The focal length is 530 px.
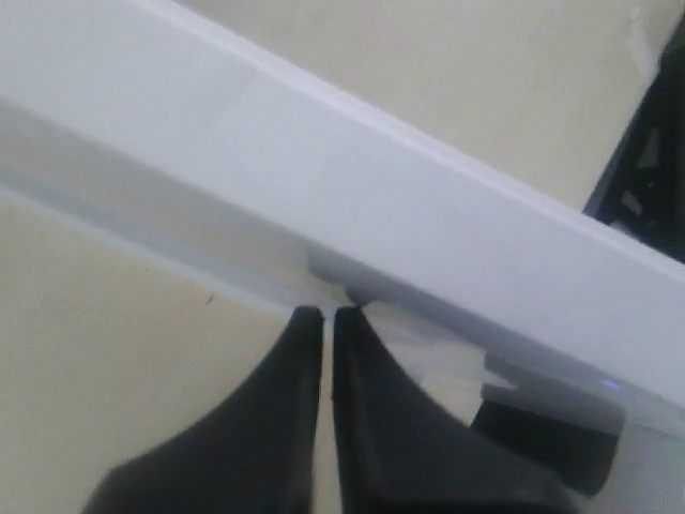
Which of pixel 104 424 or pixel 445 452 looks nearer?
pixel 445 452

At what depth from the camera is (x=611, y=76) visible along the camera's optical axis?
453 mm

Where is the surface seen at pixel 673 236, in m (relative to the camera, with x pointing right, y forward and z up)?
(0.276, 0.442, -0.002)

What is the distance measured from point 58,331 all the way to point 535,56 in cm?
40.4

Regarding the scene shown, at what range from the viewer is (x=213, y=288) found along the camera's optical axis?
13.16 inches

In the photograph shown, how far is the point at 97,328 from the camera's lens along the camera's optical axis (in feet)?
1.040

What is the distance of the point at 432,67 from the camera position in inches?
16.13

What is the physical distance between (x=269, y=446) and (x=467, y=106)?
1.257 feet

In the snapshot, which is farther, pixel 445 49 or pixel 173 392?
pixel 445 49

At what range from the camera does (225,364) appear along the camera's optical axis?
1.083 ft

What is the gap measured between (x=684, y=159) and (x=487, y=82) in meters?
0.176

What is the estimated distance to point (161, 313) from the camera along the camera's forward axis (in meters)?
0.327

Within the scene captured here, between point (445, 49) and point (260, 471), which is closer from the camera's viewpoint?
point (260, 471)

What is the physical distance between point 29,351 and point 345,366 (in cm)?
27.9

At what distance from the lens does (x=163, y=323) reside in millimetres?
326

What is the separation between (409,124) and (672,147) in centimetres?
22.8

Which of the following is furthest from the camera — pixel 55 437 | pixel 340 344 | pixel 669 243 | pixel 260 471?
pixel 669 243

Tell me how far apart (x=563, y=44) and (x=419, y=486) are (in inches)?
18.46

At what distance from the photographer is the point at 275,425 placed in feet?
0.237

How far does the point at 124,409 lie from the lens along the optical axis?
12.29 inches

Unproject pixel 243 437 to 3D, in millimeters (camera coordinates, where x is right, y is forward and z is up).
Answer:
(-13, 68, -26)

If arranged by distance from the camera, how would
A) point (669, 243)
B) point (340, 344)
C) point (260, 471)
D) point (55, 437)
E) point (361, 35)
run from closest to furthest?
point (260, 471)
point (340, 344)
point (55, 437)
point (361, 35)
point (669, 243)

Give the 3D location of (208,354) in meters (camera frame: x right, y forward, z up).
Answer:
(-0.083, 0.329, -0.076)
